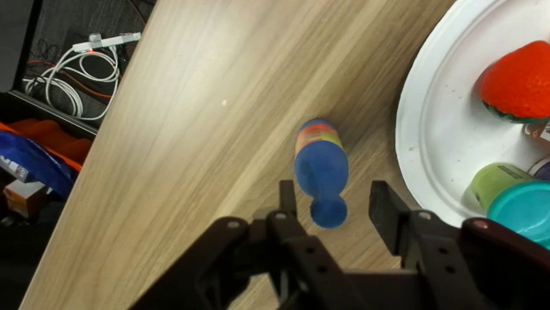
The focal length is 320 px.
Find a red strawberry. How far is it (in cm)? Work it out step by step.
Location: (517, 82)
Endpoints: (511, 52), (511, 121)
Size in pixels = 121 - 52 = 69 px
Actual size ≈ 4.3 cm
Depth = focal length * actual size / size in pixels = 320 * 4.3 / 69 = 19.9 cm
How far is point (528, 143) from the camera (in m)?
0.237
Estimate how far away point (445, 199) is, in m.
0.246
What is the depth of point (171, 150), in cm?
26.1
